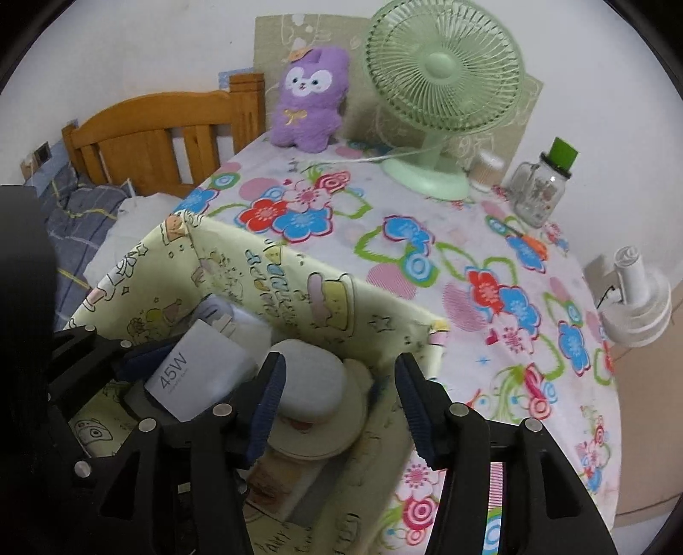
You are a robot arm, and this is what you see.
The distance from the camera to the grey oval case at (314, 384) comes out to 14.1cm.
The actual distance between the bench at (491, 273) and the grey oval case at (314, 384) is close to 27.4cm.
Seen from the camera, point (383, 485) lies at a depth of 8.3cm.
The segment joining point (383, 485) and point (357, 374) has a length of 8.8cm.
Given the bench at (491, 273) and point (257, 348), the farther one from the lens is the bench at (491, 273).
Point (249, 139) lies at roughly 49.0cm from the camera.
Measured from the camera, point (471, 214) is 37.9cm away.
